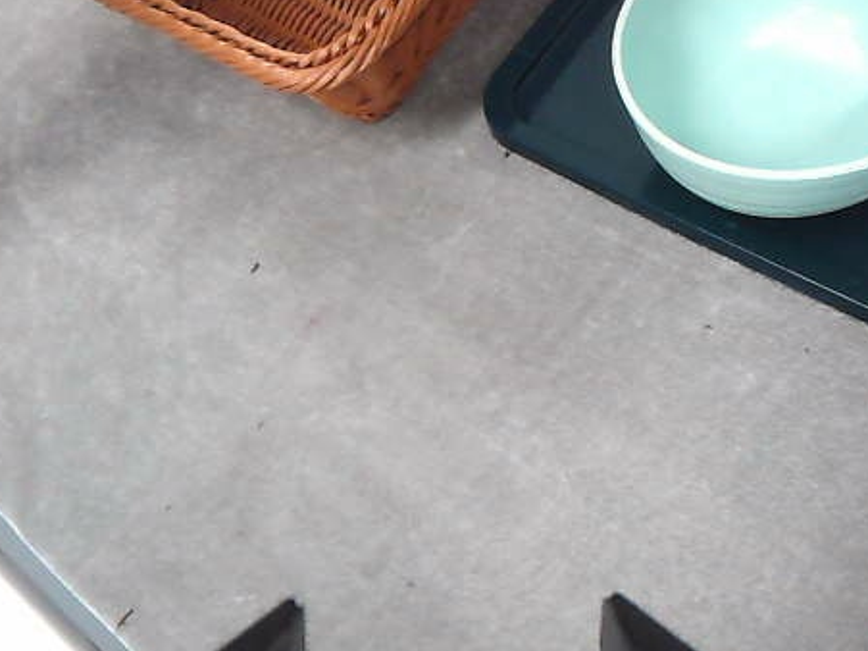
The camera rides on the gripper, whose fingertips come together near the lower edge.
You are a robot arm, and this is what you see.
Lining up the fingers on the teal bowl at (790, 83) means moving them 13.4 cm to the right and 7.0 cm up.
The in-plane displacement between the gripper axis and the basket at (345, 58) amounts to 4.0 cm to the left and 8.0 cm up.
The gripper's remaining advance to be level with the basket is 26.3 cm.
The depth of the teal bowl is 34.2 cm.
